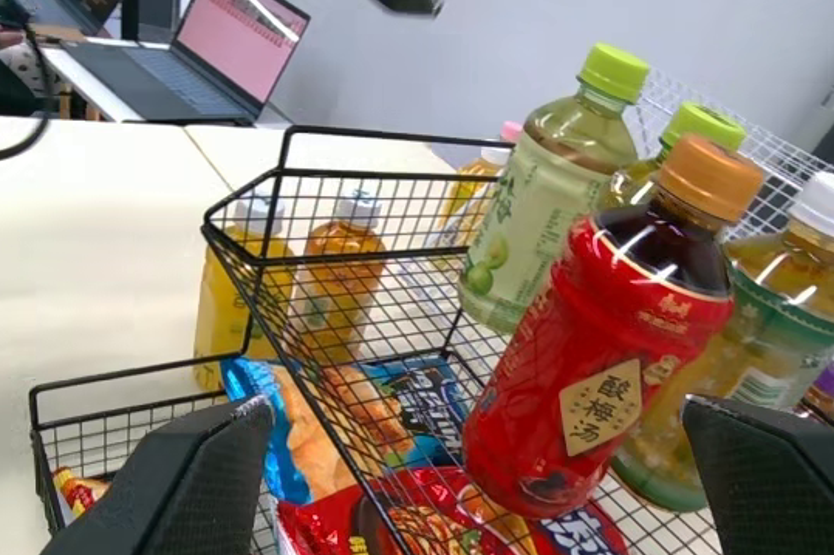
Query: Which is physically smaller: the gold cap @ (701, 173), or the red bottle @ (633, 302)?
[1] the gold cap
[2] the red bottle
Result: [1]
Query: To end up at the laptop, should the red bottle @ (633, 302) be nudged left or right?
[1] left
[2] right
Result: [1]
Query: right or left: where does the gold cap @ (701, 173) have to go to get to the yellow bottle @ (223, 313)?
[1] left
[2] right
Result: [1]
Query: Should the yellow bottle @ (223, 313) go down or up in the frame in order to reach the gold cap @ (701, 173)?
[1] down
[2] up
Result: [2]
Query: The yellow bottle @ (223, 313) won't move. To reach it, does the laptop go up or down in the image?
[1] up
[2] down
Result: [2]
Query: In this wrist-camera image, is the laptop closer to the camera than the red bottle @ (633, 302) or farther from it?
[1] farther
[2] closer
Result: [1]
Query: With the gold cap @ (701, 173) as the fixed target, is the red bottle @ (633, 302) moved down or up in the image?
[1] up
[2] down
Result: [1]
